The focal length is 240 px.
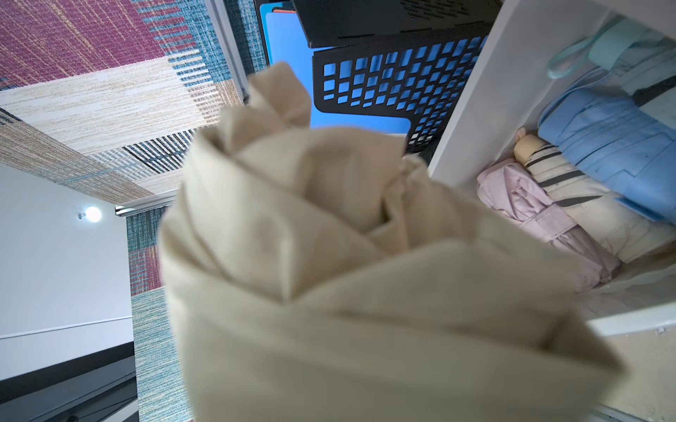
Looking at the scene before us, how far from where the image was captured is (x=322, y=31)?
0.263 meters

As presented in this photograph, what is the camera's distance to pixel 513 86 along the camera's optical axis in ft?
0.809

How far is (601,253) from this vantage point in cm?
25.9

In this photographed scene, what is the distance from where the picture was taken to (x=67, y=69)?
16.61 inches

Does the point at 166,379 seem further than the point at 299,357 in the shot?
Yes

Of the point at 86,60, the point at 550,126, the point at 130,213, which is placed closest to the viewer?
the point at 550,126

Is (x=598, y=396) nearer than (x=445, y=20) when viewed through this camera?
Yes

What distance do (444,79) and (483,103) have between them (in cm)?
13.9

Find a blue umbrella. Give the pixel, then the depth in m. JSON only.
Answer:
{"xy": [614, 146], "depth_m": 0.215}

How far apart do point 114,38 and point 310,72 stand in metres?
0.356

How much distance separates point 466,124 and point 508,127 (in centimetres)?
7.3

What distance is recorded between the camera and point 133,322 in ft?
2.532

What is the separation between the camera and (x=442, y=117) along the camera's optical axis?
0.451 metres

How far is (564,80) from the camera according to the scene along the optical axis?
9.95 inches

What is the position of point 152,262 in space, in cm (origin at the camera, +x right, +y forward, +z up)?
(-63.7, 83.0, -17.5)

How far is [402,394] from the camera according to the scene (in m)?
0.062

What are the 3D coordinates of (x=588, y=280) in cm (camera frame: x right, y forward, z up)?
(29.3, 27.3, -7.6)

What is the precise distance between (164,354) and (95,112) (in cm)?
67.5
